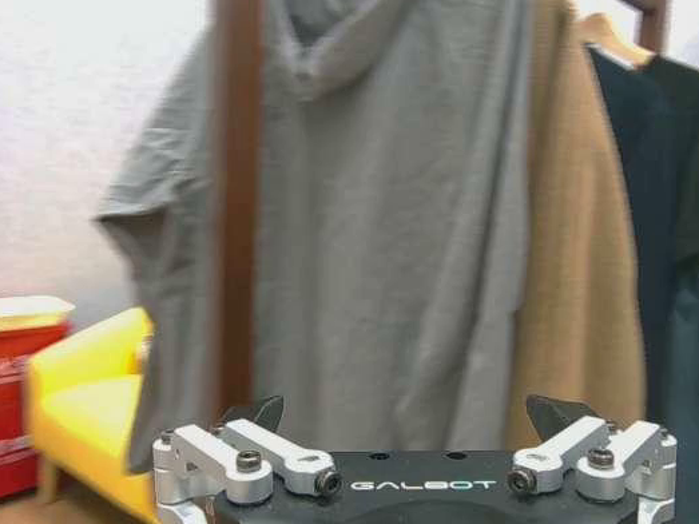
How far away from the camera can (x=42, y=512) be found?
1.520m

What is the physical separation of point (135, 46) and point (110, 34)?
0.087 m

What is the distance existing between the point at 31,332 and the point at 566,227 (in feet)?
5.316

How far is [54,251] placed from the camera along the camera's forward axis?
5.989ft

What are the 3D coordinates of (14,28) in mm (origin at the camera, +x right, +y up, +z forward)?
(-1006, 700, 1664)

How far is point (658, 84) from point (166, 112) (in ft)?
1.840

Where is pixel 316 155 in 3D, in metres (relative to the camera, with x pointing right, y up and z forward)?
(-0.029, 0.095, 0.480)

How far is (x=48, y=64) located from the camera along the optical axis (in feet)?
5.715

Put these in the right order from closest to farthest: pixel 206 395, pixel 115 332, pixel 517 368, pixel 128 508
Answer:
pixel 517 368, pixel 206 395, pixel 128 508, pixel 115 332

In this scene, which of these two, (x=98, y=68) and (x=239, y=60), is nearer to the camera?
(x=239, y=60)

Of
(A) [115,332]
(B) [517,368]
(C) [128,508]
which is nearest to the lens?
(B) [517,368]

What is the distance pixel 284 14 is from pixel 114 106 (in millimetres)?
1602

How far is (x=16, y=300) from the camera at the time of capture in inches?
66.88

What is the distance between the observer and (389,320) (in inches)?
16.41

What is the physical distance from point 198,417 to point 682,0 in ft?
5.790

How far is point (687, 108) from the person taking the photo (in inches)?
23.38

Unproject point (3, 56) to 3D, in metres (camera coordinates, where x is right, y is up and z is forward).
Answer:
(-1.035, 0.613, 1.657)

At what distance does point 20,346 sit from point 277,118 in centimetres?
141.8

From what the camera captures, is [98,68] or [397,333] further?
[98,68]

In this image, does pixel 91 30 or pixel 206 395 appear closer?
pixel 206 395

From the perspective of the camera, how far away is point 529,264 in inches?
15.86

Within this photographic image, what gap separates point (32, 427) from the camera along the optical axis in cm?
153.4

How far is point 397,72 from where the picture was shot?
417 millimetres
